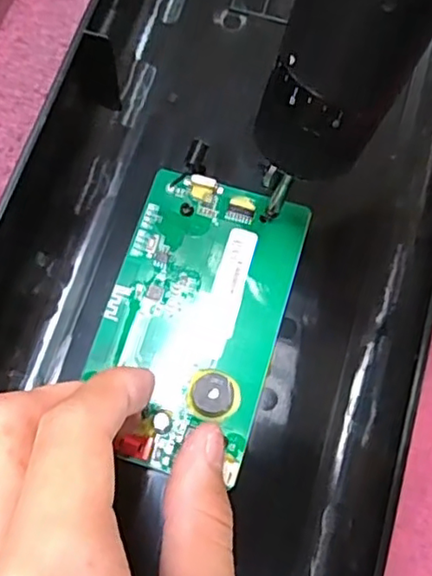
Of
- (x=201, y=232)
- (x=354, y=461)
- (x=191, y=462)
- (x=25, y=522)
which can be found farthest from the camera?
(x=201, y=232)

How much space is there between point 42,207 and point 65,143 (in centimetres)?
2.8

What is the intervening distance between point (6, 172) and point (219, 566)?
173mm

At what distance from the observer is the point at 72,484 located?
12.3 centimetres

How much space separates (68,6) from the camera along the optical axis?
0.28 meters

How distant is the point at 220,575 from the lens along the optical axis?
143 mm

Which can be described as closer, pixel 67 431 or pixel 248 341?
pixel 67 431

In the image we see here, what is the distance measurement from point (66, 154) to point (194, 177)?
52mm

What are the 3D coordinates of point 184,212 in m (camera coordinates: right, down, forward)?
(-0.012, -0.028, 0.231)

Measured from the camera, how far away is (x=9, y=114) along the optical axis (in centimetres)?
25.3

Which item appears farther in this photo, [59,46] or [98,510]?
[59,46]

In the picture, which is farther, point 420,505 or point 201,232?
point 201,232

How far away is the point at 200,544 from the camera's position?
0.474ft

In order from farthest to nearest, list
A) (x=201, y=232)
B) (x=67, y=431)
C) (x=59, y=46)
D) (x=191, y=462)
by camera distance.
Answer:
(x=59, y=46) → (x=201, y=232) → (x=191, y=462) → (x=67, y=431)

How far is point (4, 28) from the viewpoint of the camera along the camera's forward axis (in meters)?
0.27

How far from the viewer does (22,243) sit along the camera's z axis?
0.730 ft

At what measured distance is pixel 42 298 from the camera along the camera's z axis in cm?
21.7

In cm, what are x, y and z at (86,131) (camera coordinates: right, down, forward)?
(-5.1, -6.1, 24.4)

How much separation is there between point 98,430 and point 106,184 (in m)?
0.12

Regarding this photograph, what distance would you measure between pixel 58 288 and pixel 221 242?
6.2 centimetres

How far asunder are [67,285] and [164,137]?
74mm

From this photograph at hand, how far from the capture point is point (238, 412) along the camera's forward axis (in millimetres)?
204

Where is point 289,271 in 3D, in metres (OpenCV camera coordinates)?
(0.026, -0.006, 0.223)
